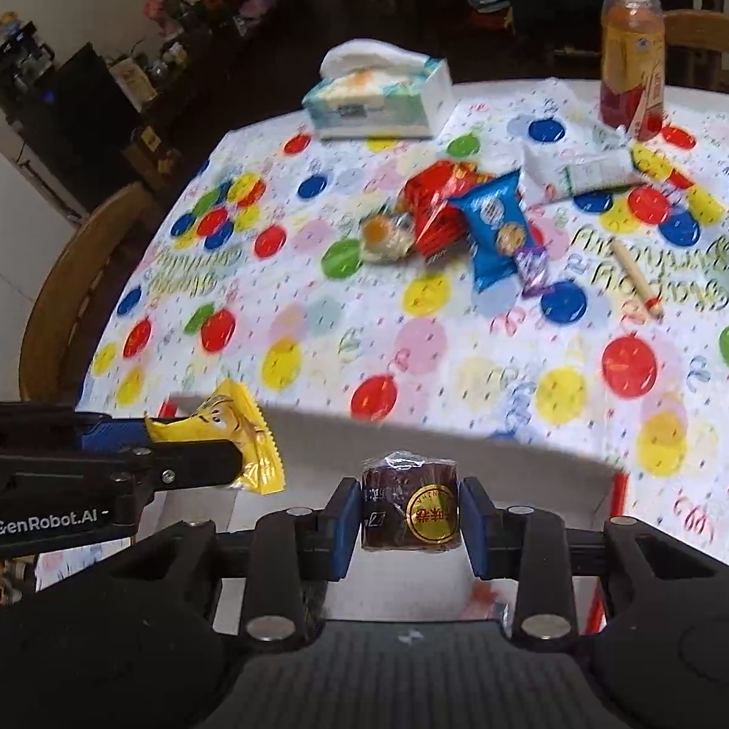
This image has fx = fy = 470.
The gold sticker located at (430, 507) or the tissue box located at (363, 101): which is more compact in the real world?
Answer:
the gold sticker
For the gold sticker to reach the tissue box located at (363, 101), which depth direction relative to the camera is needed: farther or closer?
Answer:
farther
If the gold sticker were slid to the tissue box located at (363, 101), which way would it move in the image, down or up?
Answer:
up
